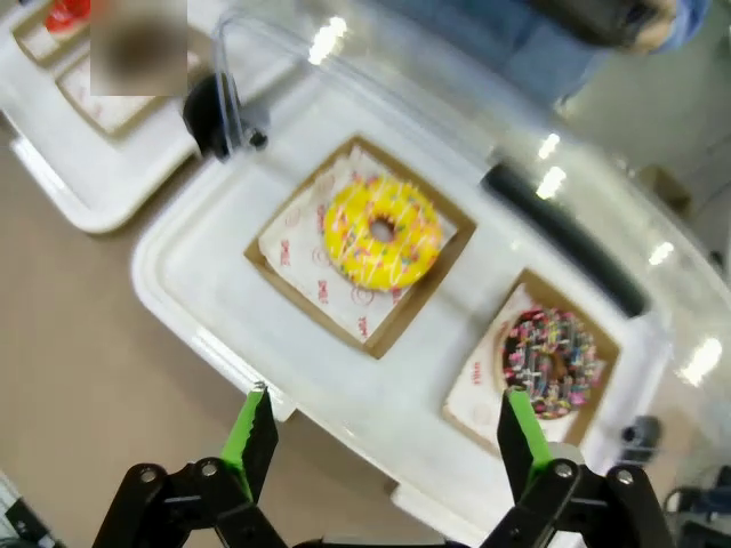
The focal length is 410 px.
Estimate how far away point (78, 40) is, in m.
0.34
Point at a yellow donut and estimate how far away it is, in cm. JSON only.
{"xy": [379, 263], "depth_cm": 30.8}
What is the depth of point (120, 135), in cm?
32.5
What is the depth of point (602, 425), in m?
0.32
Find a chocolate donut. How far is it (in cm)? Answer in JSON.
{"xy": [549, 348], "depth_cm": 31.0}
